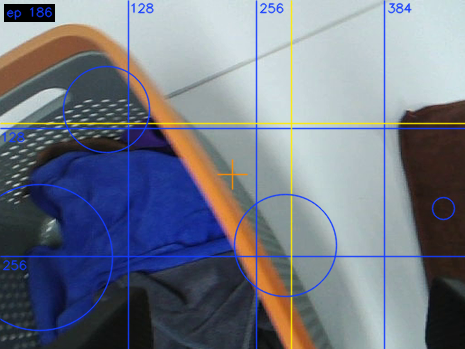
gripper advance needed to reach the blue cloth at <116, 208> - 0.308 meters
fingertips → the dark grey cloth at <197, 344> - 0.304 meters
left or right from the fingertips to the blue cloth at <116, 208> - left
